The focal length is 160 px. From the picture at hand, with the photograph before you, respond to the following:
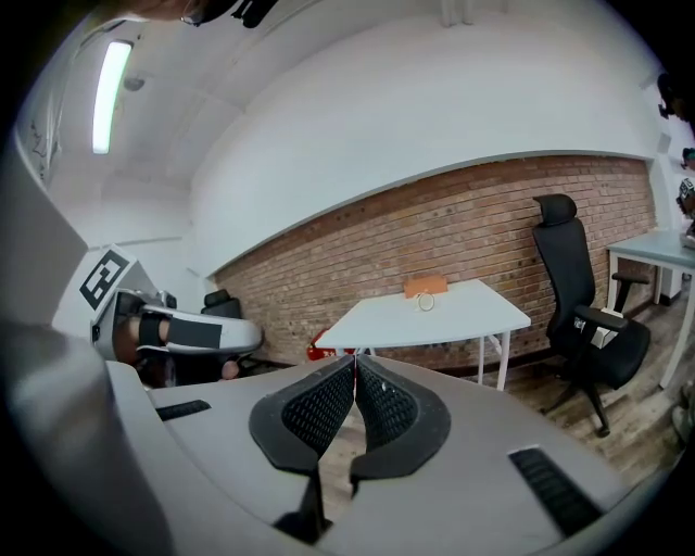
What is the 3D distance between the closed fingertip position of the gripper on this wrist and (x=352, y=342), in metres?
0.529

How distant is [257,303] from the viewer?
5.669ft

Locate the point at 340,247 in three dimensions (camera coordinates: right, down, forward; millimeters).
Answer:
(-96, -210, 1197)

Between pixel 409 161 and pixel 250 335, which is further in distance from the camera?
pixel 409 161

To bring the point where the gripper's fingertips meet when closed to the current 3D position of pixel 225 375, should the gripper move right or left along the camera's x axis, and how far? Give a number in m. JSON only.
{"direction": "left", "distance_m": 0.103}

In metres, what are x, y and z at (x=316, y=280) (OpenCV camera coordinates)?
(-0.305, 0.044, 1.331)

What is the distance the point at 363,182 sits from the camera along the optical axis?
2.978ft

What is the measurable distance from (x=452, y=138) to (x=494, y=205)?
0.464m

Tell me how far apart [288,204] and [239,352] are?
1.264m

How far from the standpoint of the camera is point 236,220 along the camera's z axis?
143.0cm

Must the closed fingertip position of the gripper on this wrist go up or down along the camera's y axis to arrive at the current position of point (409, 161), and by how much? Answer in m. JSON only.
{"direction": "up", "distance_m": 0.694}

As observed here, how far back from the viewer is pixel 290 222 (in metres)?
1.163

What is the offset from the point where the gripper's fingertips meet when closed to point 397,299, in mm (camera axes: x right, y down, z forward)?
(278, 92, 866)

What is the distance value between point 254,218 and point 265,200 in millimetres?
213

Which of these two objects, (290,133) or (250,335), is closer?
(250,335)

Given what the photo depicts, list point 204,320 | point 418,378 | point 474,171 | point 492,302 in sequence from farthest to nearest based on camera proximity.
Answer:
point 474,171, point 492,302, point 204,320, point 418,378

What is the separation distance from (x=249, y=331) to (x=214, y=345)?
2.9 centimetres

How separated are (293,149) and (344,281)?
1.113 meters

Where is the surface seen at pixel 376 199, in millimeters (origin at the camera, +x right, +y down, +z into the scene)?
(153, -512, 1036)

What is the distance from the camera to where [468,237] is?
85.9cm

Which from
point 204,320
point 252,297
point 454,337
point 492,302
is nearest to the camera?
point 204,320

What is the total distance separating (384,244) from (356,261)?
9.21 inches

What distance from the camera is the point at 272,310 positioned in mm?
1638

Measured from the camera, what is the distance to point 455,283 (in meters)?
0.920

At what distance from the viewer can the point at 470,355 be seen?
3.170 feet

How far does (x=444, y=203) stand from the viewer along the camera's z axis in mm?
879

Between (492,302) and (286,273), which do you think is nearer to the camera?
(492,302)
